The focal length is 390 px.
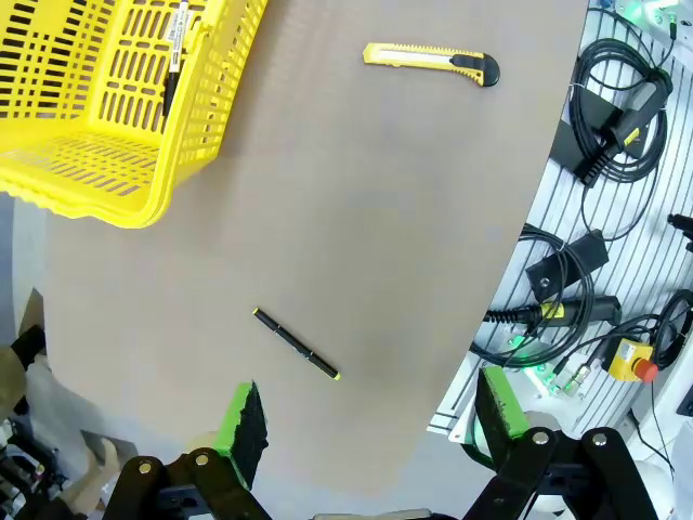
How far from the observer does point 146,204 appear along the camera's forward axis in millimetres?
233

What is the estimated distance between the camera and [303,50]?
1.215ft

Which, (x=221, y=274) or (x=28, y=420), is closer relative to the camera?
(x=221, y=274)

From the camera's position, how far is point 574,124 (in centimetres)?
49.6

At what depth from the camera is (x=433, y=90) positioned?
37.9cm

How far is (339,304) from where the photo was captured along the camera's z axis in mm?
452

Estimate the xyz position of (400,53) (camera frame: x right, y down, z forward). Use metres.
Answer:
(0.056, -0.215, 0.362)

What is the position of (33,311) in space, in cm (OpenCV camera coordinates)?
(-154.5, 23.9, 149.1)

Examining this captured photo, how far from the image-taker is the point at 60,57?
0.298 metres

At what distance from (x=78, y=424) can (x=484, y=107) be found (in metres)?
2.282

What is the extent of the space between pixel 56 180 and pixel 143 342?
11.67 inches

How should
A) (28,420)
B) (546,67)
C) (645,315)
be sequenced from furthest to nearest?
1. (28,420)
2. (645,315)
3. (546,67)

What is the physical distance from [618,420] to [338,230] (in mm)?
760

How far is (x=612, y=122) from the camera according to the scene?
0.481 meters

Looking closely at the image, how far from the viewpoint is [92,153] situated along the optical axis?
314 millimetres

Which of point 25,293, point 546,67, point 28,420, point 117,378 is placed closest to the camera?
point 546,67

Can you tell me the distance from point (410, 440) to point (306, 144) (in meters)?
0.411

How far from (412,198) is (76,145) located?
14.22 inches

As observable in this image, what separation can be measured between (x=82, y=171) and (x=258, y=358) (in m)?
0.304

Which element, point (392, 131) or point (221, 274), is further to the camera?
point (221, 274)

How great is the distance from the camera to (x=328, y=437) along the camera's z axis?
1.675 feet

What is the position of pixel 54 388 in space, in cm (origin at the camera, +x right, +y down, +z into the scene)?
(-153.7, 66.2, 159.2)

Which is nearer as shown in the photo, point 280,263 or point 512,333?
point 280,263
